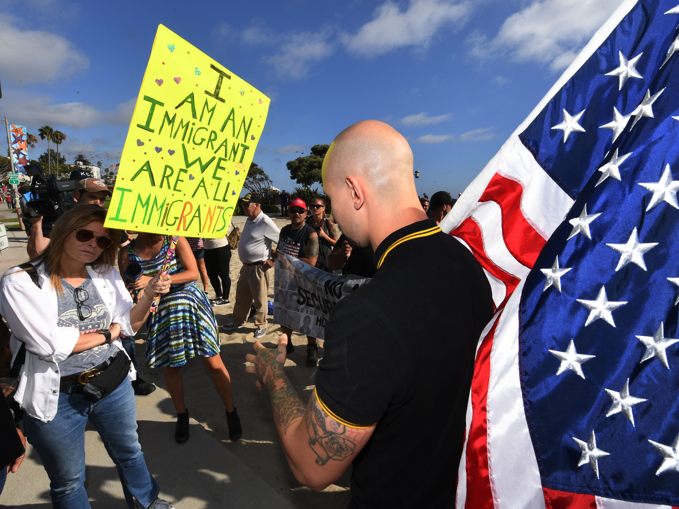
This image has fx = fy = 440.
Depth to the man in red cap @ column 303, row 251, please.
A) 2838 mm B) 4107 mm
B
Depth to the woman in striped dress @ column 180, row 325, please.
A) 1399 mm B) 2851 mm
B
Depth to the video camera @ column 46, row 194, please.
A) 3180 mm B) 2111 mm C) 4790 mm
A
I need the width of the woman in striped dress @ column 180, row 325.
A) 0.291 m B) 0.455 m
B
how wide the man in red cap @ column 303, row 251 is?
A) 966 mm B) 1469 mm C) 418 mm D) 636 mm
C
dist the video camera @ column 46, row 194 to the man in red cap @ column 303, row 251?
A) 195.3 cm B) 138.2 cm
A
